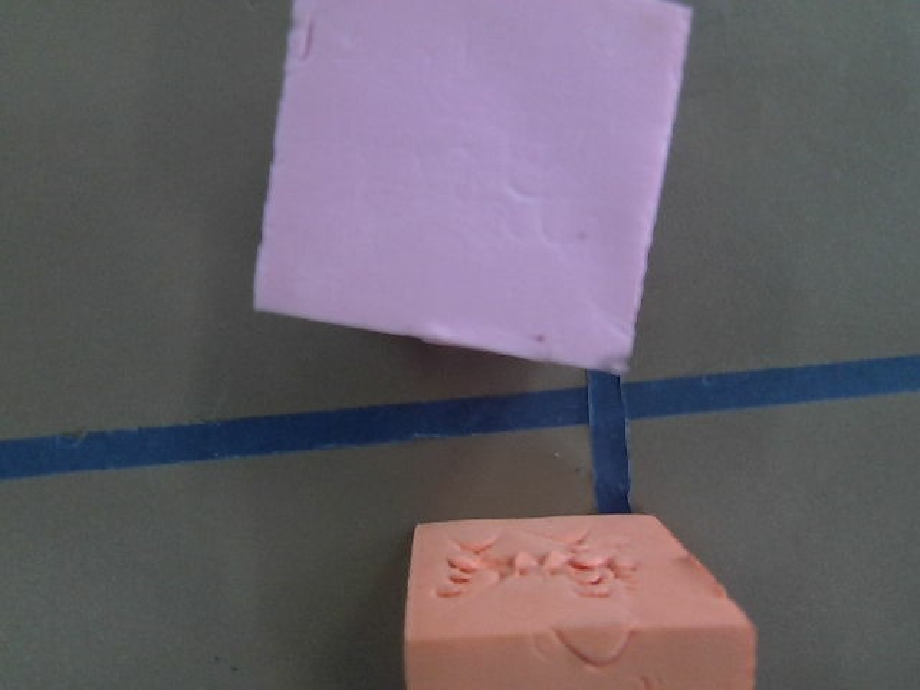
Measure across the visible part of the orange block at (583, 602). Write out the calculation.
Actual span ~ 6.1 cm
Edges: (406, 602), (733, 602)
Span in pixels = 733 - 406 = 327 px
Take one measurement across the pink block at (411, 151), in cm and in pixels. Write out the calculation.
Actual span ~ 6.2 cm
Edges: (277, 131), (660, 189)
Span in pixels = sqrt((660 - 277)**2 + (189 - 131)**2) = 387 px
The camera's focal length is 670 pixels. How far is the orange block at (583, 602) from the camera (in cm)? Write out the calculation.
Distance from the camera = focal length * actual span / span in pixels = 670 * 6.1 / 327 = 12.5 cm
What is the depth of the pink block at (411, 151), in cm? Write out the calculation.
Distance from the camera = focal length * actual span / span in pixels = 670 * 6.2 / 387 = 10.7 cm
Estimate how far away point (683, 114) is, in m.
0.167
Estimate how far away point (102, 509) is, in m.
0.167
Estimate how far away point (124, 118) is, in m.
0.159
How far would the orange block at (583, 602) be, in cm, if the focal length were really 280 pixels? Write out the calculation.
Distance from the camera = focal length * actual span / span in pixels = 280 * 6.1 / 327 = 5.2 cm
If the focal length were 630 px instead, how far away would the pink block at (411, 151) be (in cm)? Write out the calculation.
Distance from the camera = focal length * actual span / span in pixels = 630 * 6.2 / 387 = 10.1 cm
